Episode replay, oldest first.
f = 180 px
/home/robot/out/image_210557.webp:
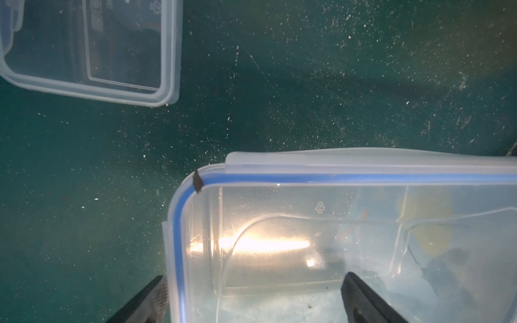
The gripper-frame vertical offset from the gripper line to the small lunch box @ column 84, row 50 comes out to ten centimetres up.
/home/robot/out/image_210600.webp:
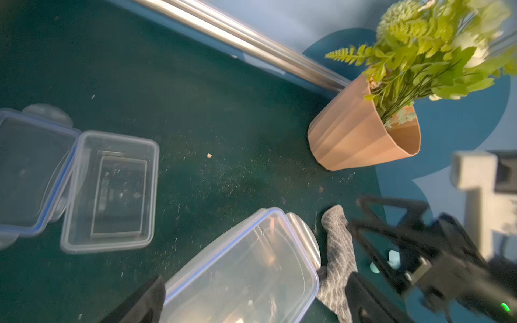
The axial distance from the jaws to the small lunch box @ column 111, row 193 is fifteen centimetres.
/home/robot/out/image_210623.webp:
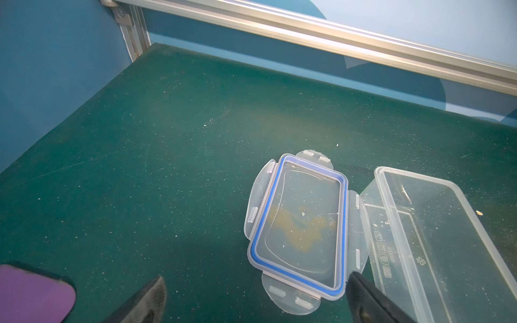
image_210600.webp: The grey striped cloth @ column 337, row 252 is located thirty-five centimetres from the end effector's fingertips.
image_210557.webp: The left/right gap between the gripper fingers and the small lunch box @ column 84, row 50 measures twelve centimetres left.
